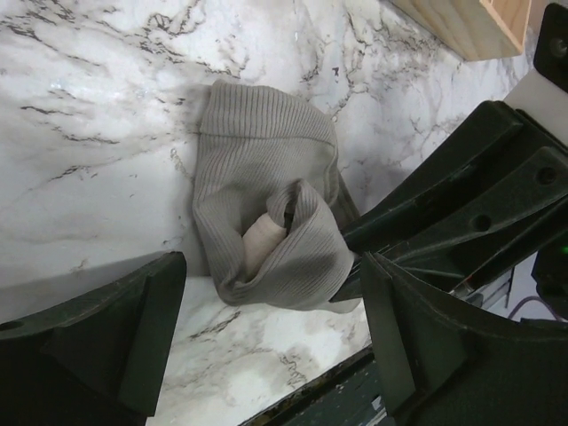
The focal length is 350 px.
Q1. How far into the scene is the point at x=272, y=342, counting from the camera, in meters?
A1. 0.211 m

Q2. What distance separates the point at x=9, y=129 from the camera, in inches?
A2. 4.1 in

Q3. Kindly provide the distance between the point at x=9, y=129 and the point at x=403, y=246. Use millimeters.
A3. 161 mm

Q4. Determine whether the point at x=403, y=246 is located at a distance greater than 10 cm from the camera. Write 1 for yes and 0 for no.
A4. 1

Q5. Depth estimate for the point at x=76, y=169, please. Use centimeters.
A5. 12.0 cm

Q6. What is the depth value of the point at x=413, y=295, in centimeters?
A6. 9.4 cm

